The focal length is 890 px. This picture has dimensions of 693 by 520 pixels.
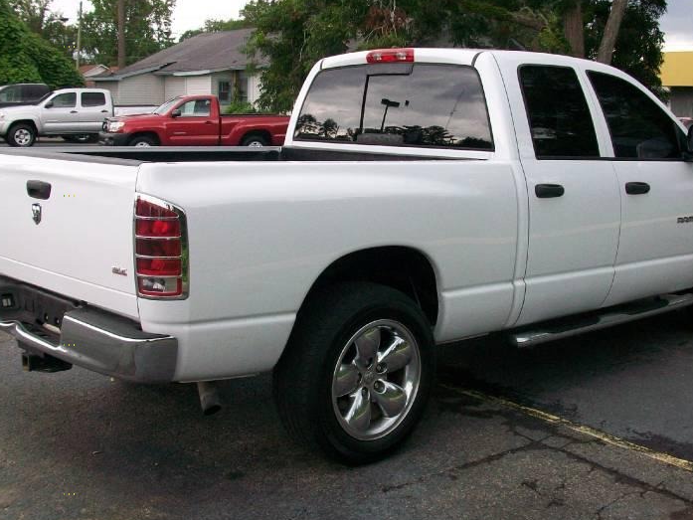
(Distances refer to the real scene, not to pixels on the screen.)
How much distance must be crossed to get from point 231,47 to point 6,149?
41278 millimetres

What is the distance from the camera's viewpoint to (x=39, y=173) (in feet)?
13.5

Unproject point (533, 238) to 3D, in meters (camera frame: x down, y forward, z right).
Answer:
(-0.12, 4.68, 0.99)

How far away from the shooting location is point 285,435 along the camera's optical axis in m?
4.55

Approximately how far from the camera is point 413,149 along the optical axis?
507cm

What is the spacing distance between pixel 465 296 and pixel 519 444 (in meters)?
0.77

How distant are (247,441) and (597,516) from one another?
68.1 inches

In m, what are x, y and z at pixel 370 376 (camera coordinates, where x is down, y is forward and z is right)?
(0.53, 4.13, 0.11)

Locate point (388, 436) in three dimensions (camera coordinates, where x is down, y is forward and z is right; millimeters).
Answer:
(827, 4200, 197)

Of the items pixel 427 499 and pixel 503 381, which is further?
pixel 503 381

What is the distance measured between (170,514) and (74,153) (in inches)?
72.2

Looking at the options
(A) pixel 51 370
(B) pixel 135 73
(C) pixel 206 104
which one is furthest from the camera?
(B) pixel 135 73

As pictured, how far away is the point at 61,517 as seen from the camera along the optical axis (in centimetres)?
370

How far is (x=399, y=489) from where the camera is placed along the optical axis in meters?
3.94

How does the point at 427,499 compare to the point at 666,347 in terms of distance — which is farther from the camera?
the point at 666,347

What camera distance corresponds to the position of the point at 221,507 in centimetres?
378

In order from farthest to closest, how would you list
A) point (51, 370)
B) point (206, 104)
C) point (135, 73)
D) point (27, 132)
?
point (135, 73) → point (27, 132) → point (206, 104) → point (51, 370)

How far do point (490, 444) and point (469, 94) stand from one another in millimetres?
1884

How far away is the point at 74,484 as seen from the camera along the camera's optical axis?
158 inches

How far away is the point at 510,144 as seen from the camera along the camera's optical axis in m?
4.68

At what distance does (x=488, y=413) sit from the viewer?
4866 mm

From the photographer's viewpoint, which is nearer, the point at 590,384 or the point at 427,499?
the point at 427,499

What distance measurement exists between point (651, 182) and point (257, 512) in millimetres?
3196
